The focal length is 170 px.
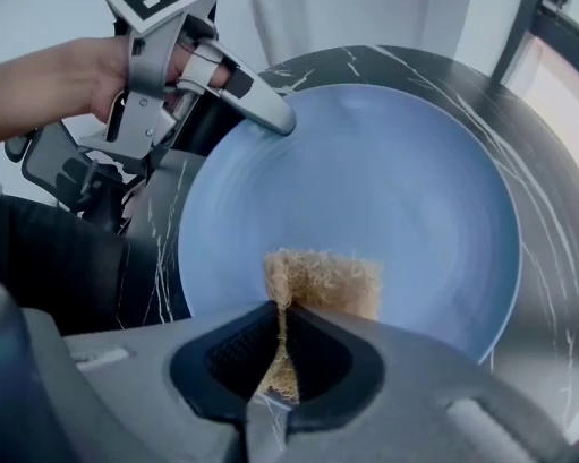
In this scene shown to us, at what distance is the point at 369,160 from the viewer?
13.5cm

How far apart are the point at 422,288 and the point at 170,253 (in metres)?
0.225

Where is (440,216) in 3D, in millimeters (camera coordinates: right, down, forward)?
(118, -9, 110)

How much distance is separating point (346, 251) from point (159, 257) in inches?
7.35

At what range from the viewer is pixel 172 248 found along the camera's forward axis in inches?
6.21

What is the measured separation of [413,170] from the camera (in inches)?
4.86

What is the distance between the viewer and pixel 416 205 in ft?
0.386

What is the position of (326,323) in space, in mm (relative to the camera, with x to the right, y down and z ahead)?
(18, 45, 79)

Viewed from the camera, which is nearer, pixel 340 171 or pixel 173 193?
pixel 340 171

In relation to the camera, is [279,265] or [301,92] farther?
[301,92]

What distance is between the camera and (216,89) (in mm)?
94

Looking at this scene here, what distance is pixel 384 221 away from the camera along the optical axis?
0.122 m

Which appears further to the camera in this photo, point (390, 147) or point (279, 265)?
point (390, 147)

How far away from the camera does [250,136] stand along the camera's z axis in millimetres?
144

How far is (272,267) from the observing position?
0.112m

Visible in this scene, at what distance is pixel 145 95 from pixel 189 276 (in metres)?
0.136

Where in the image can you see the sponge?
(323, 280)

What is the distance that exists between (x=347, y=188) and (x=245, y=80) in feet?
0.380
